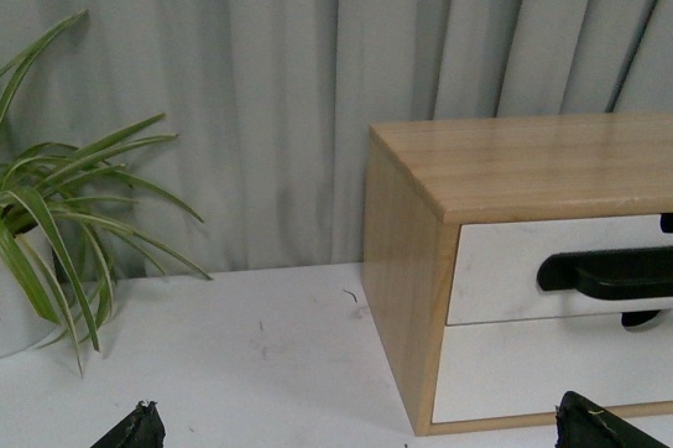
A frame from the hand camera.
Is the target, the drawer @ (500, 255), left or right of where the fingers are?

Right

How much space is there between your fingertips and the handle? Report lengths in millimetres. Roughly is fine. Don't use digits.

Three hundred seventeen millimetres

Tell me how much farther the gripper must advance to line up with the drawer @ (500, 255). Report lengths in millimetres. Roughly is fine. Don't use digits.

Two hundred twenty-eight millimetres

